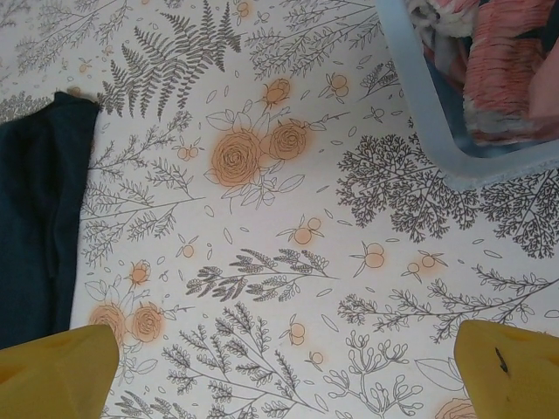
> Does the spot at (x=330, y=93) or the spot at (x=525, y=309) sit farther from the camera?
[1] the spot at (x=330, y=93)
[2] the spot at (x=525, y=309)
[1] the spot at (x=330, y=93)
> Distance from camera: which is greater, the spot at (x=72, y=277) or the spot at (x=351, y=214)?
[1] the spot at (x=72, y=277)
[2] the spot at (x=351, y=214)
[1] the spot at (x=72, y=277)
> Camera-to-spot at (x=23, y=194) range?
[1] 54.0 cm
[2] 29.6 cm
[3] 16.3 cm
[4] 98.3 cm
[2] 29.6 cm
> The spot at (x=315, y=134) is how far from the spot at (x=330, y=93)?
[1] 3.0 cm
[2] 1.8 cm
[1] 3.0 cm
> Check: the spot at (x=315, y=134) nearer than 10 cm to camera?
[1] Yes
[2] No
[2] No
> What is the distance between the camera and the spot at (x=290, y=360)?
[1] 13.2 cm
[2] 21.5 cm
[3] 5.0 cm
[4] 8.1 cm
[2] 21.5 cm
